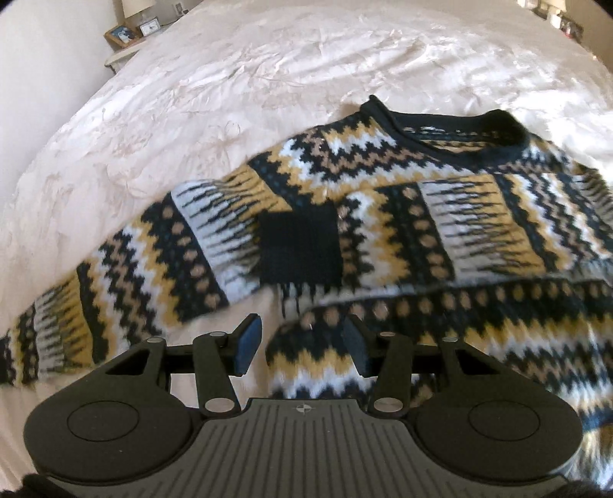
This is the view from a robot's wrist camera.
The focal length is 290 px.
The estimated depth of the small knit sweater @ (x=402, y=214) from the camera is 22.9cm.
In camera coordinates, the wide white wrinkled bedspread @ (x=267, y=77) has a depth of 38.0cm.
The camera depth at point (x=274, y=267) is 22.4cm.
The estimated depth of point (x=68, y=194) from the camera is 31.4cm.
The estimated depth of point (x=302, y=113) from the camera is 31.5cm.
The z-distance from the camera to point (x=211, y=190) is 25.7cm.
The distance of the wide white wrinkled bedspread @ (x=267, y=77) from the small knit sweater @ (x=402, y=214) is about 32.0cm.
